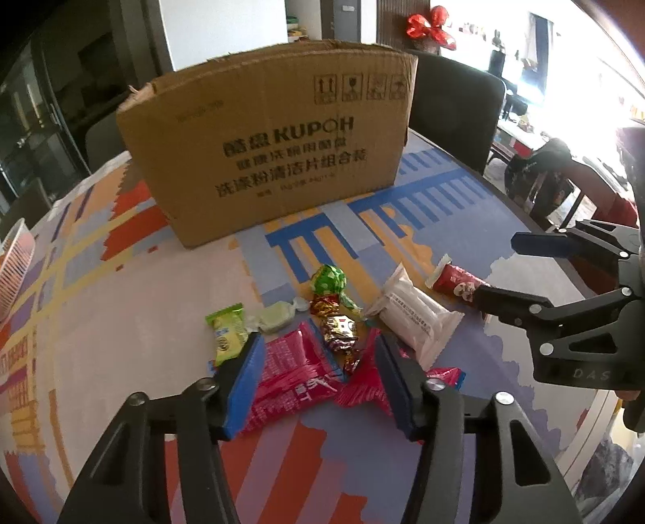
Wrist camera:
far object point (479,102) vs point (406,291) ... point (479,102)
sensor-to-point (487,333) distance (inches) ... 6.2
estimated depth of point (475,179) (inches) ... 10.4
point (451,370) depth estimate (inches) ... 5.2
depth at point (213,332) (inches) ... 6.7
